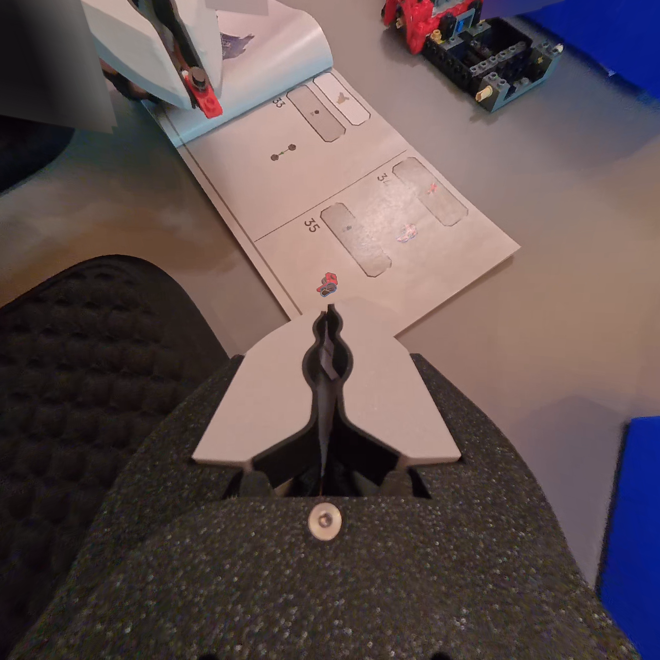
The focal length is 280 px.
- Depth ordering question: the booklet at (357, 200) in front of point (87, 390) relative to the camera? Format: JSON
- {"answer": false}
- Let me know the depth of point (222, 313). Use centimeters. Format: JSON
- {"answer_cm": 15.7}
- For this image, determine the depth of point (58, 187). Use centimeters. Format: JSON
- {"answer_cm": 18.7}
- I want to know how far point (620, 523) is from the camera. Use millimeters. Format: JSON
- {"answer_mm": 116}
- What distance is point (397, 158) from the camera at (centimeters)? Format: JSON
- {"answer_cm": 18.0}
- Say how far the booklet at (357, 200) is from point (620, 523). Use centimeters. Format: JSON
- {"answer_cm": 20.1}
